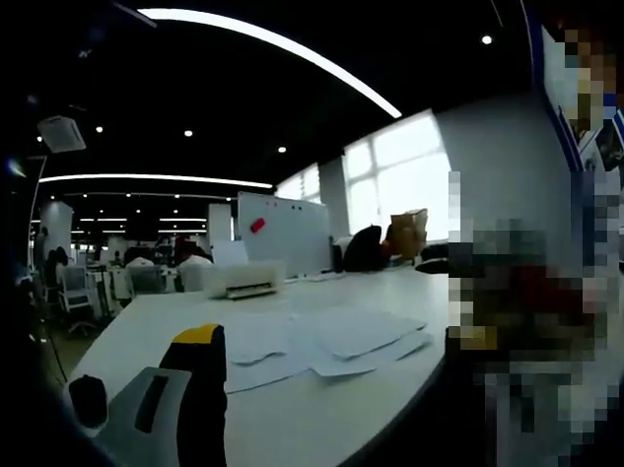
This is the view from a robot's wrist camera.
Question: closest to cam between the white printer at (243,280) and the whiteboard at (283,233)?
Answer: the white printer

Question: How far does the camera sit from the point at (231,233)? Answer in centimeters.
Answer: 613 centimeters

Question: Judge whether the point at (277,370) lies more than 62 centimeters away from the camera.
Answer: no

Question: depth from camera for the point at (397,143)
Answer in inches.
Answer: 108 inches

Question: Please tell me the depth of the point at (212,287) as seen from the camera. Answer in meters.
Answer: 0.85 meters

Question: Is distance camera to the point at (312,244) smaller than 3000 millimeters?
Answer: yes

